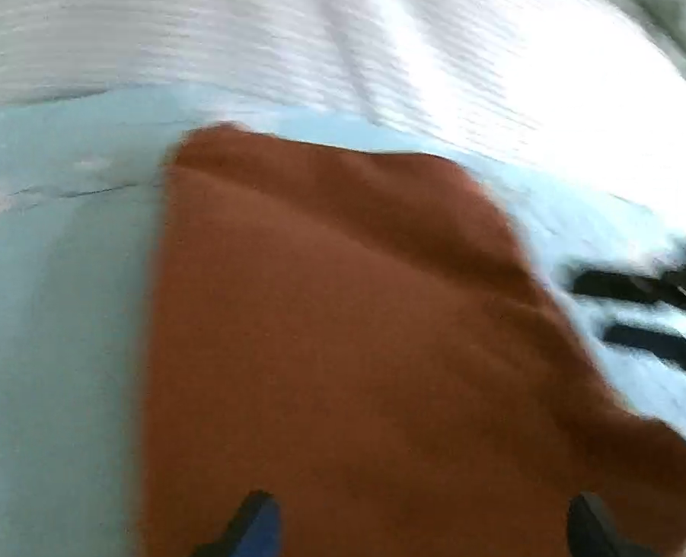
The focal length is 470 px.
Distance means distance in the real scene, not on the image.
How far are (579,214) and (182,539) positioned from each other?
0.45 m

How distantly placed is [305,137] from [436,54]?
157 millimetres

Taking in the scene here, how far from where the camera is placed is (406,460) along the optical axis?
7.00 inches

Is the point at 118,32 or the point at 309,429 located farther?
the point at 118,32

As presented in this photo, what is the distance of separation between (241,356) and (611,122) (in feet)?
1.72

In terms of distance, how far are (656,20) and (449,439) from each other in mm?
595

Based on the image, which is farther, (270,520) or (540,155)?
(540,155)

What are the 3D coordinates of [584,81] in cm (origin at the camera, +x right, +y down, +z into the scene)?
(26.2, -24.4, 46.1)

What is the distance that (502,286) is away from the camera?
26.5cm

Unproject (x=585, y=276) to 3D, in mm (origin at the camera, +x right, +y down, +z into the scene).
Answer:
(106, -4, 189)

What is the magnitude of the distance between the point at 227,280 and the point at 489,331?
0.14m

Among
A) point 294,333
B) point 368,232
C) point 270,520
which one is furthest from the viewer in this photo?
point 368,232

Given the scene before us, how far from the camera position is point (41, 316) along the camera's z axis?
0.718 ft

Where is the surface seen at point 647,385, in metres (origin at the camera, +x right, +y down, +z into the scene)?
(0.207, 0.066, 0.267)

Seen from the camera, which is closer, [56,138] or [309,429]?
[309,429]

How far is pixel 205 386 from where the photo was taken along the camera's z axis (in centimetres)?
18.7

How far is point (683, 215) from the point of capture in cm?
58.3

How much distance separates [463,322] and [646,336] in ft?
0.35

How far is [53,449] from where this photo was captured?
163 mm

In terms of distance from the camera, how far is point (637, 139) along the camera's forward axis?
0.51 metres

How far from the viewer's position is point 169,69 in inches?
15.47

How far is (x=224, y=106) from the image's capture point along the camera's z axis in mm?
403

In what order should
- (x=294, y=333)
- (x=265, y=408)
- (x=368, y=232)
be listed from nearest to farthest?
(x=265, y=408), (x=294, y=333), (x=368, y=232)
